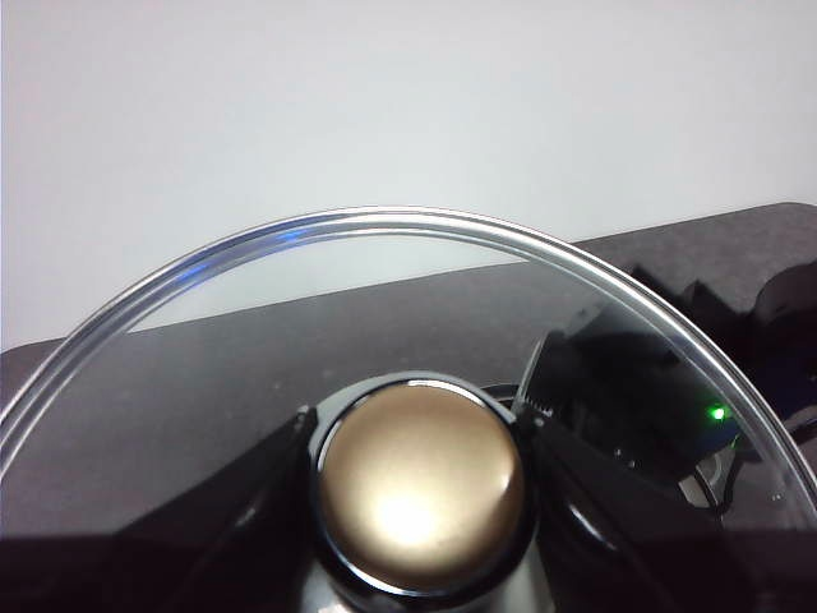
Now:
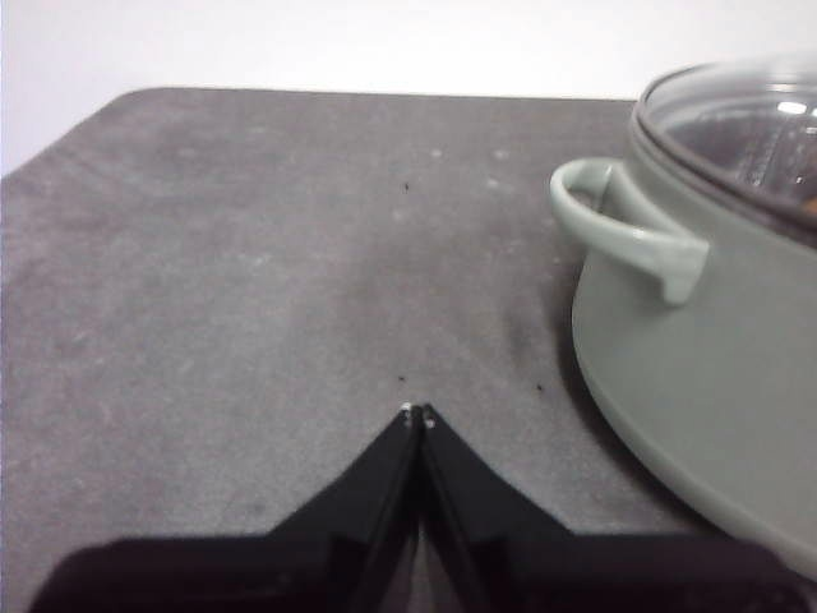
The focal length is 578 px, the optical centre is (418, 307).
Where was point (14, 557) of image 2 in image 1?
out of view
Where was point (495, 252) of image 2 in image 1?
hidden
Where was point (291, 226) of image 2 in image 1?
hidden
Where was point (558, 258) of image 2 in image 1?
hidden
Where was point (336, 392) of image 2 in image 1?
out of view
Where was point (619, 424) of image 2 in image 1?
out of view
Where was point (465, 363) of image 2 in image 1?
out of view
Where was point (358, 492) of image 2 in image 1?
on the gripper
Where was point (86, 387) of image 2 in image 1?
out of view
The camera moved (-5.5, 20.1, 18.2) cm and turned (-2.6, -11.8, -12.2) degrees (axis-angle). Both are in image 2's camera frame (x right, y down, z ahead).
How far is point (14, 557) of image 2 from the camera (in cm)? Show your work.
In image 1: out of view, so can't triangulate
Estimated depth ≈ 21.9 cm
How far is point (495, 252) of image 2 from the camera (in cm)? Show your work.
In image 1: hidden, so can't triangulate
Estimated depth ≈ 41.4 cm
